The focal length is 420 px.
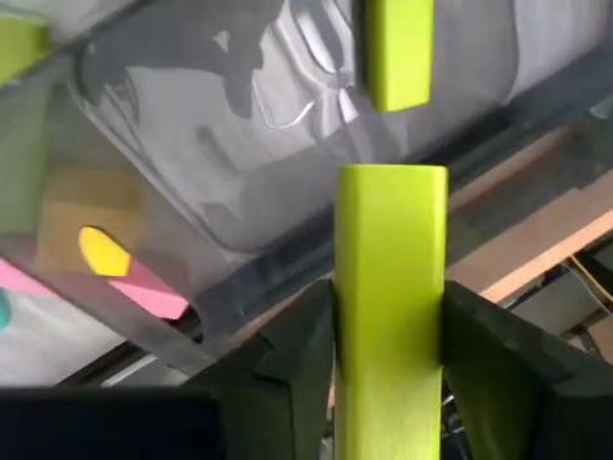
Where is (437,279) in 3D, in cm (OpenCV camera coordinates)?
(2.9, 1.1, 9.1)

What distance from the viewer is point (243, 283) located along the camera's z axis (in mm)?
225

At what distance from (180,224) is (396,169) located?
136mm

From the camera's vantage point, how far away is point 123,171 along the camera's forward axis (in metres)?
0.178

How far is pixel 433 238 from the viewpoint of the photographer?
90 millimetres

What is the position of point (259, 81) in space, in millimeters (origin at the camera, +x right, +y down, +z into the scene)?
(-19, -61, 173)

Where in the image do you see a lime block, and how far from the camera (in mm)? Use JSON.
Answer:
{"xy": [390, 288], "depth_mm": 91}

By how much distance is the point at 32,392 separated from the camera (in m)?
0.038

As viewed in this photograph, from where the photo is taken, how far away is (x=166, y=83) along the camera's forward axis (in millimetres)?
163

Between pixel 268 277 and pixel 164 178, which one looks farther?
pixel 268 277

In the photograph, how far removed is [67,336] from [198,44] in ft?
0.530

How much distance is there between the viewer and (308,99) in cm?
18.3

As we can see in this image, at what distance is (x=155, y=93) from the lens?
16.4cm

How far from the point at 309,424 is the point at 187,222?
0.473 ft

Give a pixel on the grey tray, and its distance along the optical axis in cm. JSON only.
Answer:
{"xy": [304, 203], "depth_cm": 21.5}

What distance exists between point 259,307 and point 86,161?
108mm

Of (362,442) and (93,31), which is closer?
(362,442)

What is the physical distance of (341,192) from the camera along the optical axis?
0.305 ft

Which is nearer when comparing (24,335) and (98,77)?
(98,77)
